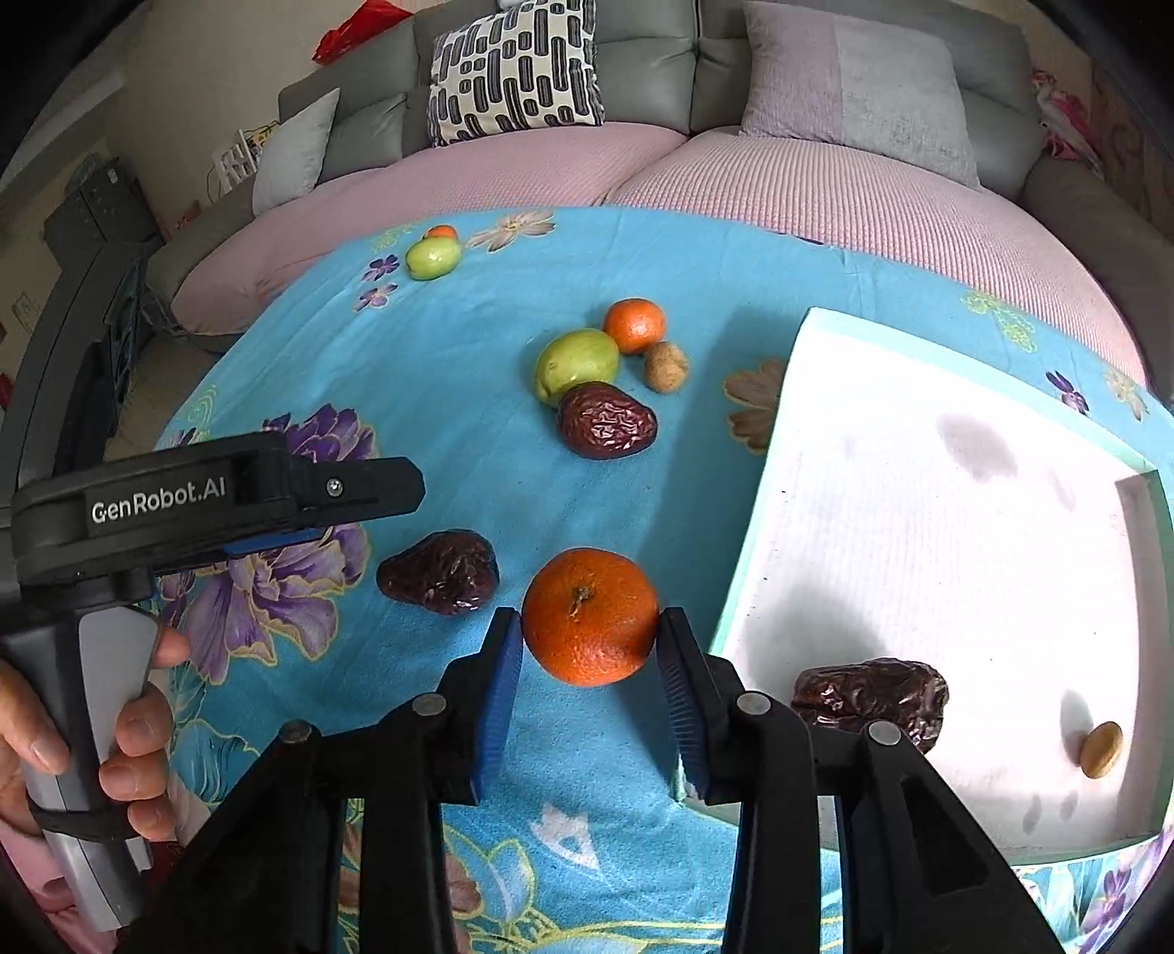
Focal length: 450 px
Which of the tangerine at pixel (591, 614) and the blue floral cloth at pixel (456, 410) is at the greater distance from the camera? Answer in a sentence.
Given the tangerine at pixel (591, 614) and the blue floral cloth at pixel (456, 410), the farther one from the lens is the blue floral cloth.
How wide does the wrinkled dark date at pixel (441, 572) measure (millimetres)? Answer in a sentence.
In reality, the wrinkled dark date at pixel (441, 572) is 32 mm wide.
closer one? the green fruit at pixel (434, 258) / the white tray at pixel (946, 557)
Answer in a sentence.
Of the green fruit at pixel (434, 258) and the white tray at pixel (946, 557), nearest the camera position is the white tray.
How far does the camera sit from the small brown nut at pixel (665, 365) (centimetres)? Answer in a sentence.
Seen from the camera, the small brown nut at pixel (665, 365) lies at a depth of 21 cm.
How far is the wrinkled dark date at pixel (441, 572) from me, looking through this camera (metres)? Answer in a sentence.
The estimated depth of the wrinkled dark date at pixel (441, 572) from the camera is 0.16 m.
